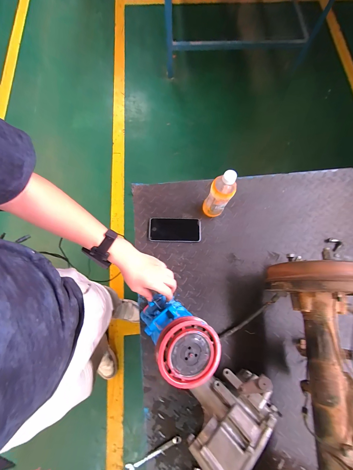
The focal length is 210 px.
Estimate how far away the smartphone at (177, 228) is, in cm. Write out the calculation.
Opposite edges: (147, 229), (200, 231)
Actual size across the view ≈ 17.1 cm
Size in pixels = sqrt((200 - 147)^2 + (231 - 229)^2) = 53 px
Distance = focal length * actual size / size in pixels = 210 * 17.1 / 53 = 67.8 cm
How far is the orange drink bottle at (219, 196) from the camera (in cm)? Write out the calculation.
Opposite edges: (234, 171), (205, 215)
Actual size across the view ≈ 15.2 cm
Size in pixels = sqrt((234 - 205)^2 + (215 - 171)^2) = 53 px
Distance = focal length * actual size / size in pixels = 210 * 15.2 / 53 = 60.2 cm
